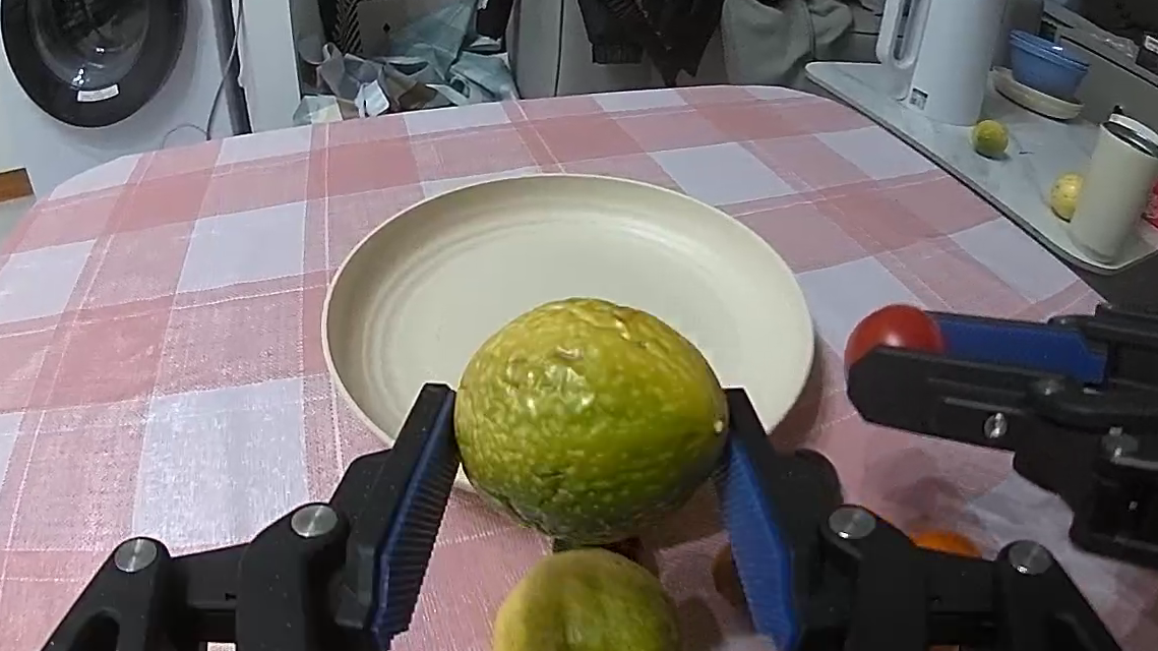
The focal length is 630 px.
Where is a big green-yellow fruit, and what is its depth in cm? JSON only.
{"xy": [591, 419], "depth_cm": 9.9}
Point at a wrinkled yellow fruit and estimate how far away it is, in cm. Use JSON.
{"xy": [1065, 194], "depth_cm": 52.0}
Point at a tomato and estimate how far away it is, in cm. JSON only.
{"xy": [902, 328], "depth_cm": 13.7}
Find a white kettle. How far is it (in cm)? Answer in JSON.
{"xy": [947, 10], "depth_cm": 68.0}
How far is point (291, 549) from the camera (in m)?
0.068
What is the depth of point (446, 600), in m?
0.163
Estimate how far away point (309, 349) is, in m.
0.249
